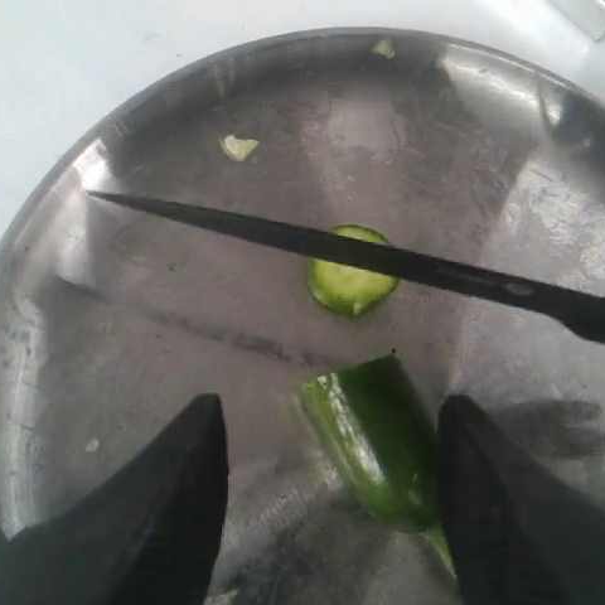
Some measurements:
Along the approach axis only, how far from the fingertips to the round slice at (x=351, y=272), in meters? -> 0.071 m forward.
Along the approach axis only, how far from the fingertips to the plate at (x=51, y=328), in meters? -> 0.051 m forward.
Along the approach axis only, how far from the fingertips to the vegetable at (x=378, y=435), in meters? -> 0.028 m forward.
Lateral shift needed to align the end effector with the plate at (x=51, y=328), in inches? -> Around 3.0 in left.
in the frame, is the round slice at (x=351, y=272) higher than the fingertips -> Yes.
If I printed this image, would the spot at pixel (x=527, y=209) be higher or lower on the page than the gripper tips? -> The spot at pixel (x=527, y=209) is higher in the image.
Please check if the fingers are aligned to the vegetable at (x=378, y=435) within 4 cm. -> Yes.
